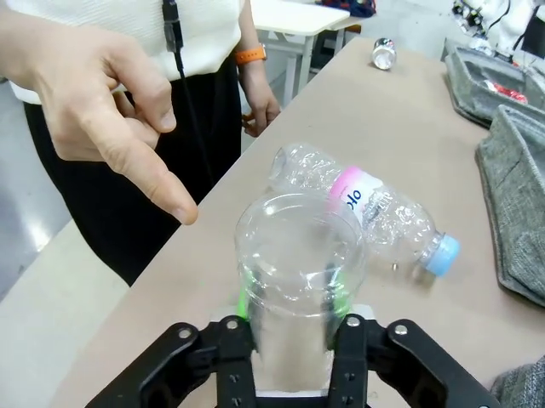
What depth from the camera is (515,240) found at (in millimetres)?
224

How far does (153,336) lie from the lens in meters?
0.18

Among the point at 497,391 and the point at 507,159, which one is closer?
the point at 497,391

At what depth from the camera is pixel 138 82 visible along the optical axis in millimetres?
165

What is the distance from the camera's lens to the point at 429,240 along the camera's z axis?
8.33 inches

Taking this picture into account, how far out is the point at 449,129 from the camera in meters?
0.42

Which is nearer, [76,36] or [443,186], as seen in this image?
[76,36]

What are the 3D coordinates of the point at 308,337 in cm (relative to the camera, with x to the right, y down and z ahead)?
(1.2, 4.8, 10.8)

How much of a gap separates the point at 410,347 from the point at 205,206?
0.704 feet

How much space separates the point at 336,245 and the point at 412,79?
23.16 inches

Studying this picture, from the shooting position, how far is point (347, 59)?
0.59 metres

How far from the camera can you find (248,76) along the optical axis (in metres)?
0.52

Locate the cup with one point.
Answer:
(298, 246)

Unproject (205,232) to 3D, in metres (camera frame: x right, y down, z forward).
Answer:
(-0.058, 0.020, 0.249)

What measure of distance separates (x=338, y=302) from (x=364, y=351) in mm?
20

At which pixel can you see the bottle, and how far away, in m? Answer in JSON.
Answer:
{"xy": [366, 208], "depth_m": 0.219}

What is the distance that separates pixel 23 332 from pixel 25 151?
1433mm

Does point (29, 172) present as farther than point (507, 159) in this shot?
Yes

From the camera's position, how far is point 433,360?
0.08 meters
